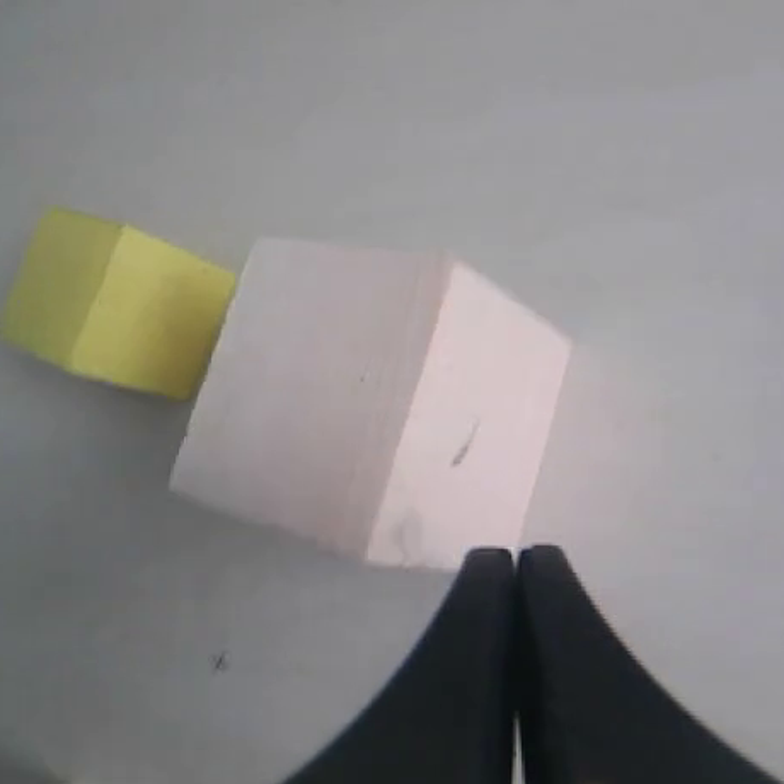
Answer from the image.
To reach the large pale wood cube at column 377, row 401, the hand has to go left.
